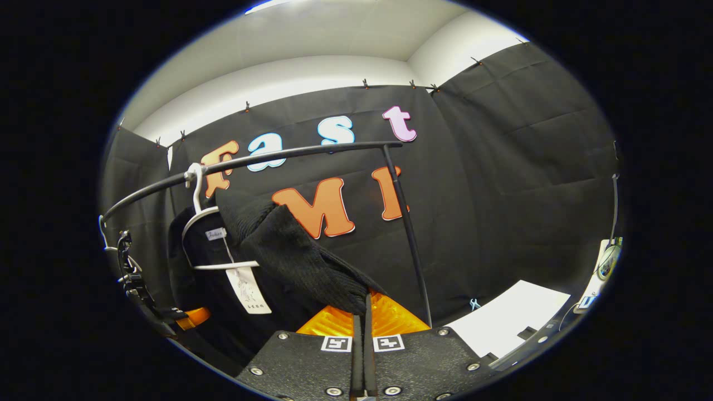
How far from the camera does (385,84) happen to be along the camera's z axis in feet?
4.194

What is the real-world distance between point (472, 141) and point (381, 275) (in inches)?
48.87

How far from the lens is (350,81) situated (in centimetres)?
124.4

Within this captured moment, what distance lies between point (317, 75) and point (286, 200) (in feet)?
4.593

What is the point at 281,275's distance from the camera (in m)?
0.120

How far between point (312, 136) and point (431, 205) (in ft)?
2.930

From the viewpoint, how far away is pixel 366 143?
42.0 centimetres

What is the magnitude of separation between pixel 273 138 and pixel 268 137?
0.040 metres

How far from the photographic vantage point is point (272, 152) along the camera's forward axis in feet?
1.016

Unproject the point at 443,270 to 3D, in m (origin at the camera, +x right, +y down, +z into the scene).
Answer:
(0.555, 0.492, 1.001)

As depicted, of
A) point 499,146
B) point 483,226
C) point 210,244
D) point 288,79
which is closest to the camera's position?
point 210,244

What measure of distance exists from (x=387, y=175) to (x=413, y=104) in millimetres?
809

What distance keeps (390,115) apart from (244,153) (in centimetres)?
104.2

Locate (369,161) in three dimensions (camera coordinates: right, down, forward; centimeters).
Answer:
(6.3, -29.5, 103.2)

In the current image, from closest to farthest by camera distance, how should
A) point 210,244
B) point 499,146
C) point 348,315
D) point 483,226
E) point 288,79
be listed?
point 348,315 → point 210,244 → point 499,146 → point 483,226 → point 288,79

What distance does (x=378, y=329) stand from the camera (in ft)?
0.248

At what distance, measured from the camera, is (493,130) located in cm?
87.5

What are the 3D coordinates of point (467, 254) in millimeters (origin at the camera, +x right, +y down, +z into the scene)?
(763, 397, 1033)

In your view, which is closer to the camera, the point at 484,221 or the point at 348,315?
the point at 348,315

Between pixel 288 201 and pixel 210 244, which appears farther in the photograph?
pixel 288 201

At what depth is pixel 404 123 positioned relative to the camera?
114.8 cm

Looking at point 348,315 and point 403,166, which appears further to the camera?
point 403,166

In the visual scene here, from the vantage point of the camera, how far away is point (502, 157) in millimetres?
857
